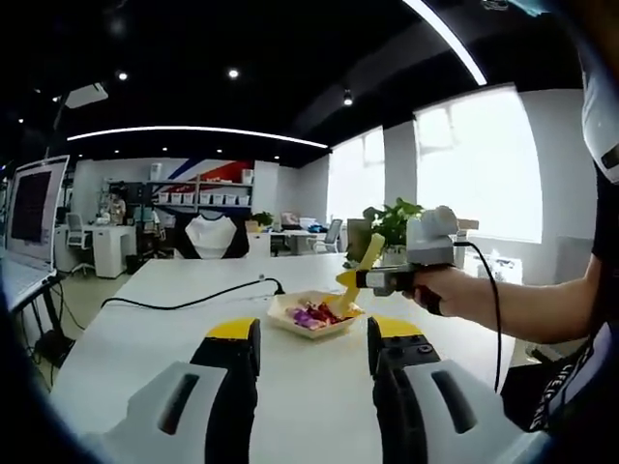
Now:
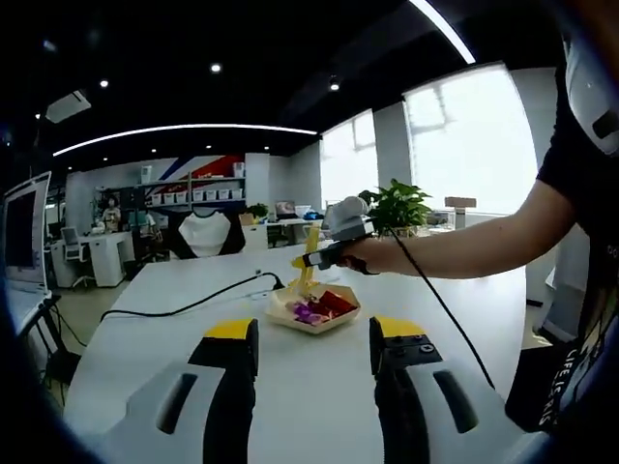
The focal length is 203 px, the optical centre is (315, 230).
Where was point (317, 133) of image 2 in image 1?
[328, 147]
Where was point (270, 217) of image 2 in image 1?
[275, 226]
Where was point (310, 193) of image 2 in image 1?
[316, 206]
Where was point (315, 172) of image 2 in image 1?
[323, 185]
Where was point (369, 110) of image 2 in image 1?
[380, 127]
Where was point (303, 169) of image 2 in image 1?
[311, 182]
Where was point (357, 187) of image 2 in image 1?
[363, 203]
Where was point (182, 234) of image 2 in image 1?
[188, 234]
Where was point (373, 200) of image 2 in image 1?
[378, 217]
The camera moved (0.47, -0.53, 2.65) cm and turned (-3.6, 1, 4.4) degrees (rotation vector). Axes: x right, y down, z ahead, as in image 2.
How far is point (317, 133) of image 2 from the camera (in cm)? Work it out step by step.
Same point in image 1: (328, 147)
Lens distortion: too large to triangulate
Depth ~ 413.0 cm
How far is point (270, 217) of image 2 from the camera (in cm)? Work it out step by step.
Same point in image 1: (275, 226)
Lens distortion: small
With the camera's turn undone = (275, 226) rotated by (3.6, -1, -4.4) degrees = (271, 216)
Parallax in x = 271 - 270 = 1 px, too small to triangulate
Depth ~ 331.1 cm
